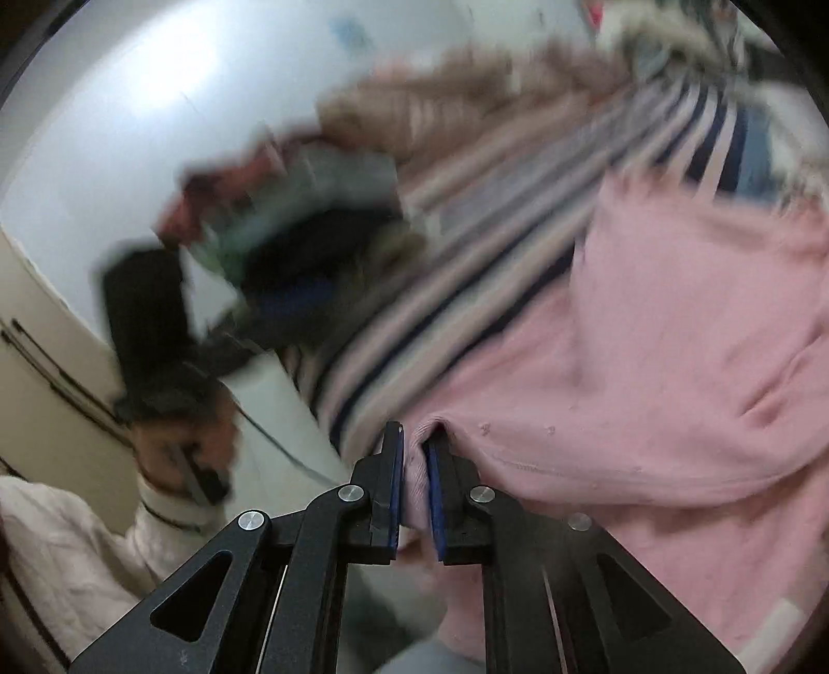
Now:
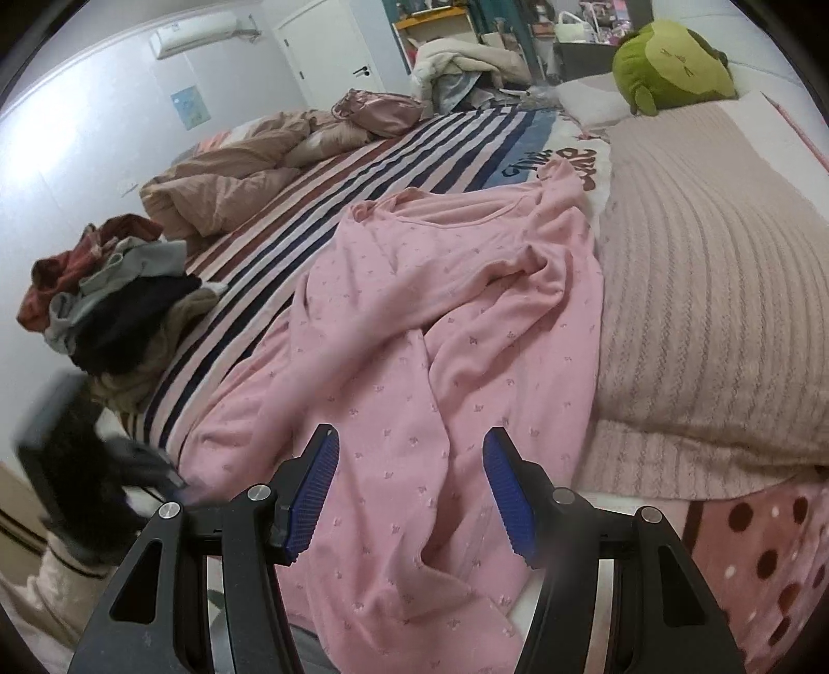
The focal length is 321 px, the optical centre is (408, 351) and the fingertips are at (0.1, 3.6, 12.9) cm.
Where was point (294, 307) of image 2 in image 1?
[570, 284]
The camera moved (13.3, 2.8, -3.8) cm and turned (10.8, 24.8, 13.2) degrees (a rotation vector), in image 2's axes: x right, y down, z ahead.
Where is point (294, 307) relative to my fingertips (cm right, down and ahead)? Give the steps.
In image 1: (570, 284)
Lens distortion: too large to triangulate
Depth ≈ 30.3 cm
Right of the camera ≈ -11.5 cm
Down from the camera ≈ -4.4 cm
Offset = (right, down, depth) - fingertips = (-11.5, -4.4, 30.3) - (0.1, 3.6, 12.9) = (-11.6, -8.0, 17.4) cm
Is that point where the fingertips would close? no
